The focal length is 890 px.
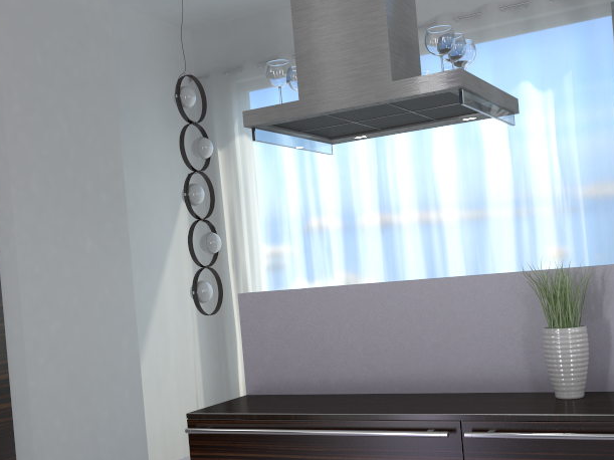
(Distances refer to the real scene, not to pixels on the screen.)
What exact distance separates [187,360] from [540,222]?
2890 mm

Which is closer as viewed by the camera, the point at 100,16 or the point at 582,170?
the point at 100,16

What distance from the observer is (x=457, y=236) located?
646cm

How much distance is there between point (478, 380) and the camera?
11.2 feet

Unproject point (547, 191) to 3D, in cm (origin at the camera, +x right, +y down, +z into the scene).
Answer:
(162, -26, 621)

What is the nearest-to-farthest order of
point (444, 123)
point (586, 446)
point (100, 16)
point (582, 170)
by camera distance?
point (586, 446), point (444, 123), point (100, 16), point (582, 170)

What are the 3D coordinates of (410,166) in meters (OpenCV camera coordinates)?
(0.75, -0.46, 6.63)

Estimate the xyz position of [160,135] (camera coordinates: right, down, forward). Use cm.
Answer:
(-116, -75, 706)

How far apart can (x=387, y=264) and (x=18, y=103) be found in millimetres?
3164

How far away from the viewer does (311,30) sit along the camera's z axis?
3.81 metres

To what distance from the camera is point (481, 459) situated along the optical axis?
115 inches

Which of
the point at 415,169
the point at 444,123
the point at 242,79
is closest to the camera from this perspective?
the point at 444,123

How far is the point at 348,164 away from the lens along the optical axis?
6.90 m

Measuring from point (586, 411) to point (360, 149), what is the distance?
4.20 metres

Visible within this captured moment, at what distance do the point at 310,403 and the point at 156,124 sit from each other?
4.05 metres

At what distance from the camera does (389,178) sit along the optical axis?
6.76 m

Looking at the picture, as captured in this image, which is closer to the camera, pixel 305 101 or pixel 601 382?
pixel 601 382

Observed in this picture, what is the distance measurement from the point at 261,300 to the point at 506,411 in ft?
4.14

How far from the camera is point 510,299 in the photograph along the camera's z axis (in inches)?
132

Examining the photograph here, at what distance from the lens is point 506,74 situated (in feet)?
20.8

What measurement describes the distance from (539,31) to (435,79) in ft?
9.68

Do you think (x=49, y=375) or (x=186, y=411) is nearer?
(x=49, y=375)

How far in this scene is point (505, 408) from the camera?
3013 mm
